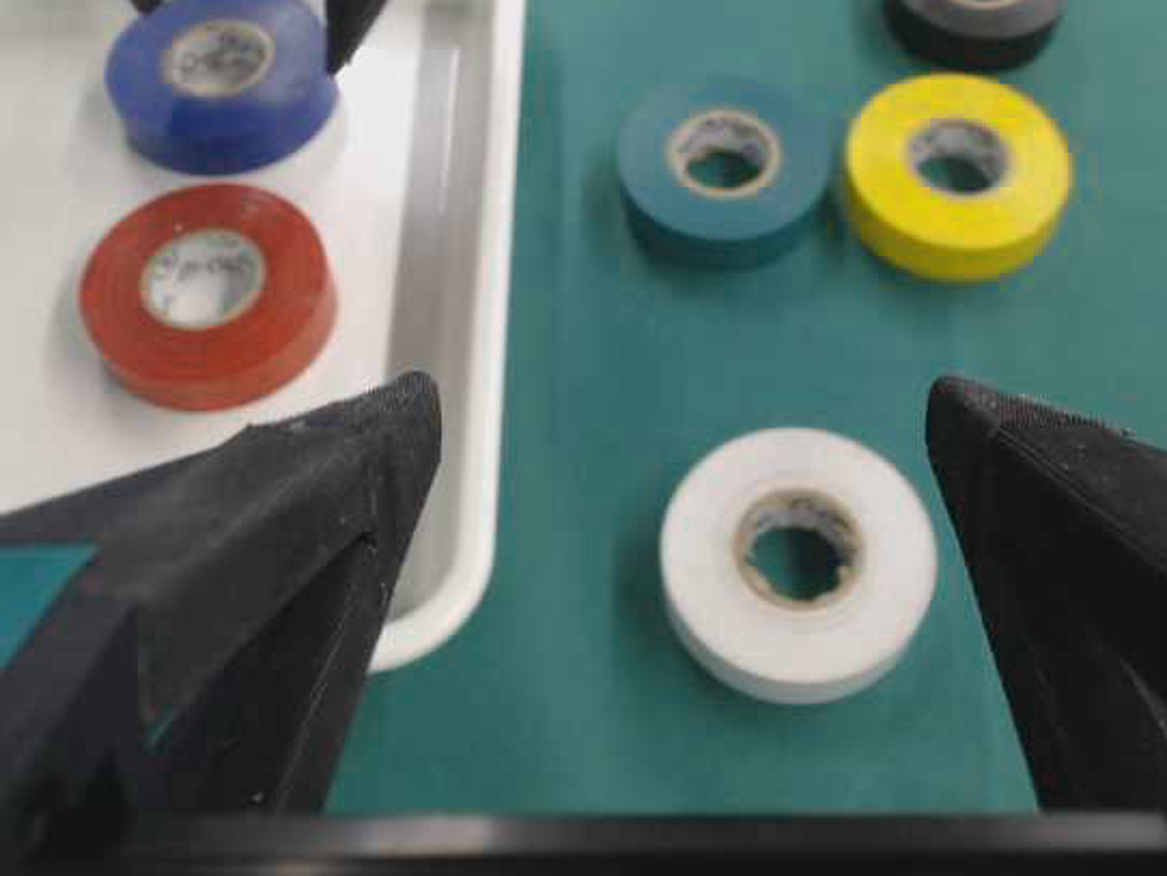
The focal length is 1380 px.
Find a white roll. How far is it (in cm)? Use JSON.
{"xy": [778, 648], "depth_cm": 37.4}
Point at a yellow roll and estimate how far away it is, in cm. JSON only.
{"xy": [939, 231], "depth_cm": 44.9}
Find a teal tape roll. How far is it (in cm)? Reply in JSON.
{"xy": [700, 220], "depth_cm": 45.0}
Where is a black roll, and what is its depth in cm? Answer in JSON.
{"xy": [993, 20], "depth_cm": 50.1}
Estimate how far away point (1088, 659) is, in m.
0.14
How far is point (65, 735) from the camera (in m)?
0.09
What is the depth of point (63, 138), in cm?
49.0
